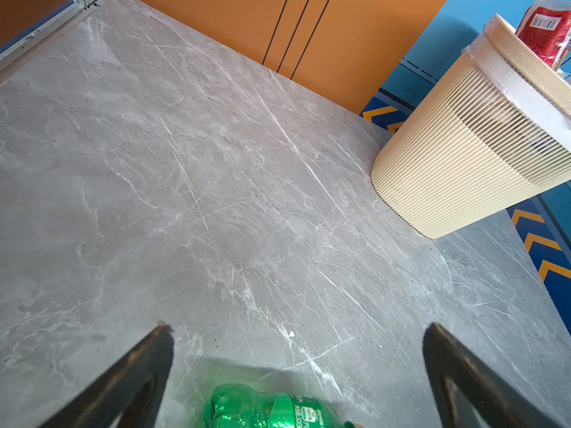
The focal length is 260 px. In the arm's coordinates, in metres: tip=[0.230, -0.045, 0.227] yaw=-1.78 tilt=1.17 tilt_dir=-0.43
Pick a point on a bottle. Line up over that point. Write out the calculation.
Bottle: pixel (237, 407)
Spot straight below the gripper: (191, 382)
Error right in the image ≈ 0.033 m
Error up in the image ≈ -0.019 m
Image right, in the arm's axes = (cos(yaw), sin(yaw)) = (cos(-1.78), sin(-1.78)) = (-0.208, -0.978)
Image up, in the arm's axes = (-sin(yaw), cos(yaw)) = (0.978, -0.208)
Move = error right × image right + error up × image up = 0.033 × (-0.208, -0.978) + (-0.019) × (0.978, -0.208) = (-0.025, -0.028) m
New position = tip + move = (0.230, -0.045) + (-0.025, -0.028) = (0.205, -0.073) m
Distance to move = √((-0.025)² + (-0.028)²) = 0.038 m
Lined up already (within 0.02 m)? 0.038 ≥ 0.02, so no
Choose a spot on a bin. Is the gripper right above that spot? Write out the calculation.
Bin: pixel (503, 133)
Spot straight below the gripper: (191, 382)
Error right in the image ≈ 0.321 m
Error up in the image ≈ 0.259 m
Image right, in the arm's axes = (cos(yaw), sin(yaw)) = (cos(-1.78), sin(-1.78)) = (-0.208, -0.978)
Image up, in the arm's axes = (-sin(yaw), cos(yaw)) = (0.978, -0.208)
Move = error right × image right + error up × image up = 0.321 × (-0.208, -0.978) + 0.259 × (0.978, -0.208) = (0.187, -0.368) m
New position = tip + move = (0.230, -0.045) + (0.187, -0.368) = (0.417, -0.413) m
Distance to move = √(0.187² + (-0.368)²) = 0.413 m
Lined up (within 0.02 m)? 0.413 ≥ 0.02, so no
